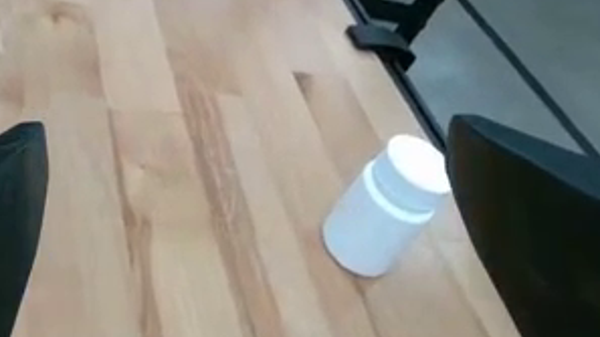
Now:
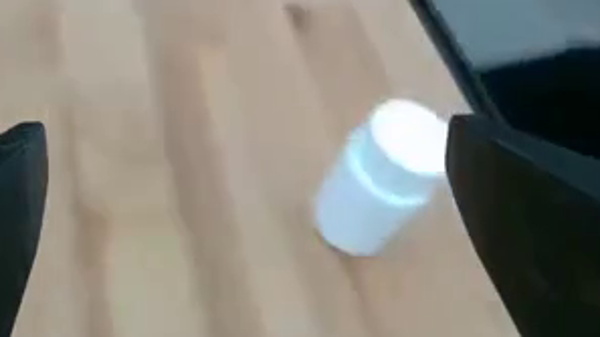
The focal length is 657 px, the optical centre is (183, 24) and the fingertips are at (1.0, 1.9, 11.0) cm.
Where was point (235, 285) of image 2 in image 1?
[262, 289]
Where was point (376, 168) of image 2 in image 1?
[390, 187]
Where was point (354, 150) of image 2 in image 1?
[369, 174]
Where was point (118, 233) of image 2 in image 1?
[160, 234]
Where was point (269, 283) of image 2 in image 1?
[291, 292]
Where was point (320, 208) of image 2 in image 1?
[330, 235]
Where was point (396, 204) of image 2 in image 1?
[407, 220]
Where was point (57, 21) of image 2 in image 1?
[99, 59]
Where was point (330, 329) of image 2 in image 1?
[345, 333]
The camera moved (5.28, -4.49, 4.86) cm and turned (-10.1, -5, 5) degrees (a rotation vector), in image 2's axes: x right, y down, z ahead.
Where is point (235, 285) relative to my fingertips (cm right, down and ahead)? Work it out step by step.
Same point in image 1: (262, 289)
Lens distortion: small
With the camera's turn undone = (262, 289) rotated by (10.1, 5, -5) degrees = (332, 155)
Parallax in y = 155 - 285 = -130 px
Pixels from centre = 155 - 24 = 131 px
Depth = (focal length · move down - pixels from centre · move ahead) / parallax = (657 · (-4.49) - 131 · 4.86) / (-130) = (-2949.93 - 636.66) / (-130) = -3586.59 / (-130) = 27.6 cm
Right of the camera = (x - centre x) · depth / focal length = (235 - 183) · 27.6 / 657 = 2.2 cm
Down from the camera = (y - centre y) · depth / focal length = (285 - 24) · 27.6 / 657 = 11.0 cm
Offset = (right, down, depth) - fingertips = (2.2, 11.0, 27.6) - (1.0, 1.9, 11.0) = (1.2, 9.1, 16.6) cm
If I closed now, would that point be between the fingertips? no
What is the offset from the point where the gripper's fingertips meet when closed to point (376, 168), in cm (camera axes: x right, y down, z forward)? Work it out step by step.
Same point in image 1: (390, 187)
Lens distortion: small
With the camera's turn undone = (390, 187) rotated by (10.1, 5, -5) degrees = (457, 50)
Parallax in y = 50 - 168 = -118 px
Pixels from centre = 50 - 24 = 26 px
Depth = (focal length · move down - pixels from centre · move ahead) / parallax = (657 · (-4.49) - 26 · 4.86) / (-118) = (-2949.93 - 126.36) / (-118) = -3076.29 / (-118) = 26.1 cm
Right of the camera = (x - centre x) · depth / focal length = (376 - 183) · 26.1 / 657 = 7.7 cm
Down from the camera = (y - centre y) · depth / focal length = (168 - 24) · 26.1 / 657 = 5.7 cm
Offset = (right, down, depth) - fingertips = (7.7, 5.7, 26.1) - (1.0, 1.9, 11.0) = (6.7, 3.8, 15.1) cm
If I closed now, would that point be between the fingertips? no
